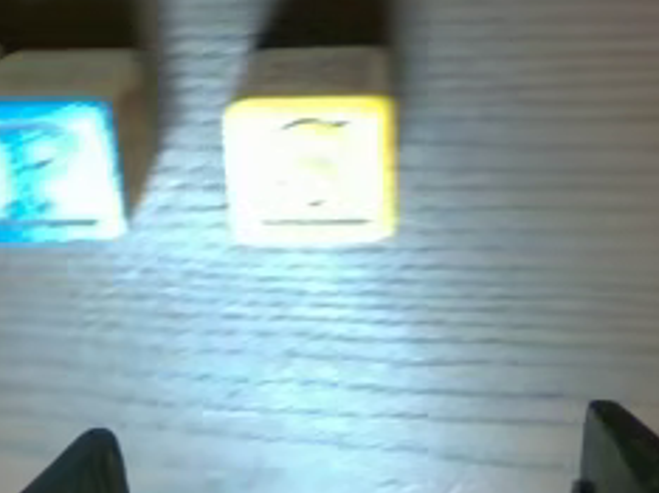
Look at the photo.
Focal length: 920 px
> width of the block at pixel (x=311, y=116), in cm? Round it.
3 cm
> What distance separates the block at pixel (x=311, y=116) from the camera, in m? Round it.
0.17 m
